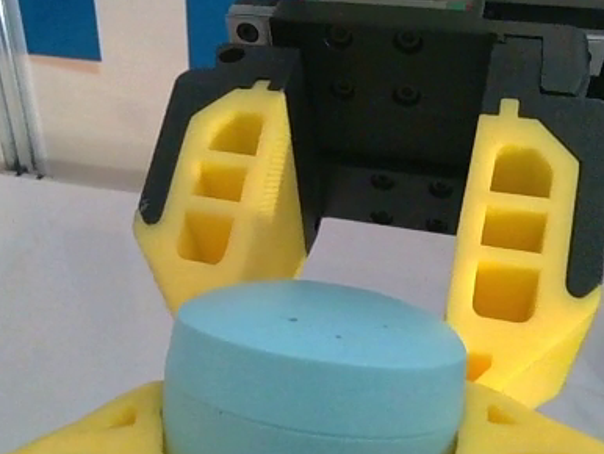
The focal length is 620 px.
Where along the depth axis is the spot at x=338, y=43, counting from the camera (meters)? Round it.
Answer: 0.14 m, roughly.
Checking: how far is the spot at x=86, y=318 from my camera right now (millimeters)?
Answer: Looks like 543 mm.
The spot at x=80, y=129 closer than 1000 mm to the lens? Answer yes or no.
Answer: yes
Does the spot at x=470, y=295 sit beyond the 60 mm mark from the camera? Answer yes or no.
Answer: yes
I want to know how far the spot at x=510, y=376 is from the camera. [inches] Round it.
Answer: The depth is 4 in.
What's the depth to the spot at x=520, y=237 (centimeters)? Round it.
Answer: 11 cm, roughly.
